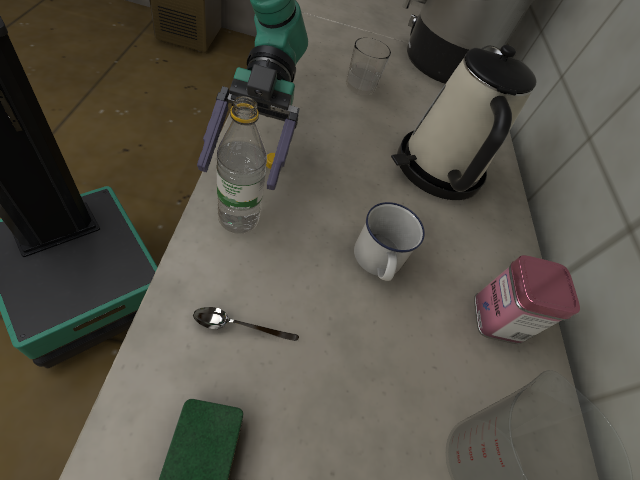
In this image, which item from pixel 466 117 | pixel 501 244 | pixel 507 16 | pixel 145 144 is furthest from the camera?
pixel 145 144

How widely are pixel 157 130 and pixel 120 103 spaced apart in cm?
26.1

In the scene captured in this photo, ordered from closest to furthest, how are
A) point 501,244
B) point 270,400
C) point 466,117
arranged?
point 270,400 < point 466,117 < point 501,244

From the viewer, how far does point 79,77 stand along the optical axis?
1943mm

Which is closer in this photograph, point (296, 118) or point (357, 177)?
point (296, 118)

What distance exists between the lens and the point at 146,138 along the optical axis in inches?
70.85

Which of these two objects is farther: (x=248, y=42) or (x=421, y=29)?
(x=248, y=42)

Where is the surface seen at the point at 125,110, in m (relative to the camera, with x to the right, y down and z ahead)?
(-0.959, -0.638, 1.876)

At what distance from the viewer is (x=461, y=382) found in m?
0.519

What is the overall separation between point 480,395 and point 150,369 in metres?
0.425

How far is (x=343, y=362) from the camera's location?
501mm

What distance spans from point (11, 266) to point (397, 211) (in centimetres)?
112.7

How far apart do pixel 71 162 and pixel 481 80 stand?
1686 millimetres

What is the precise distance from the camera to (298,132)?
0.744 metres

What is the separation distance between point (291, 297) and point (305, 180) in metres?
0.231

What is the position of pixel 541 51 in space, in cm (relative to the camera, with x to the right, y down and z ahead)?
(50.9, -43.3, 87.5)

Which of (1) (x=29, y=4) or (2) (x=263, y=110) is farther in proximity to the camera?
(1) (x=29, y=4)

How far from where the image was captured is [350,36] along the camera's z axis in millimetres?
1008

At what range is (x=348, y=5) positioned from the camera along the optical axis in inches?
43.76

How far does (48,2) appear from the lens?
2253 millimetres

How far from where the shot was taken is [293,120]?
1.694ft

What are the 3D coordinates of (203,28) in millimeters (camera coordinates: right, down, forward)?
(-658, -1194, 2150)

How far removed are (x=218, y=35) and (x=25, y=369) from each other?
2.132 meters
